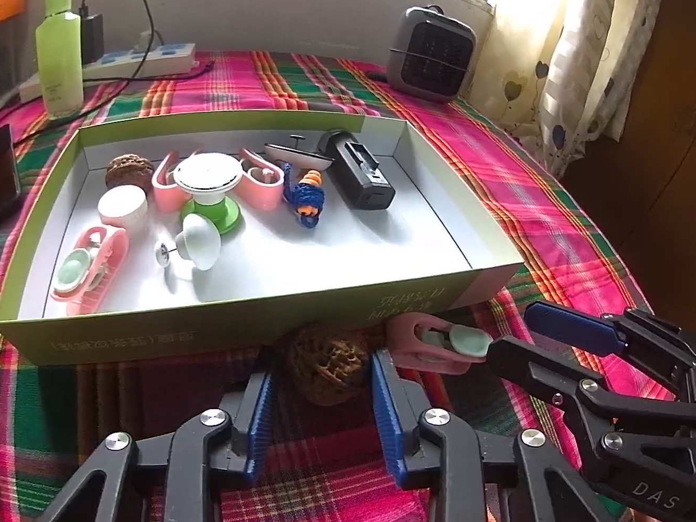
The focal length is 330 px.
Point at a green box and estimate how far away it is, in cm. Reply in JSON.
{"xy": [239, 331], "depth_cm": 11.5}
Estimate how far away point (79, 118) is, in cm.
22.5
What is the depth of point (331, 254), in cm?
17.1
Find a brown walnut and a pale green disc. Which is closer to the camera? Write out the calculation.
Brown walnut: pixel (329, 370), depth ≈ 10.7 cm
Pale green disc: pixel (471, 342), depth ≈ 12.8 cm
Depths: 10.7 < 12.8
Closer: brown walnut
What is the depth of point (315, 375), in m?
0.107
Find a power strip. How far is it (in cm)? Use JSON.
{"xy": [150, 59], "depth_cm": 28.9}
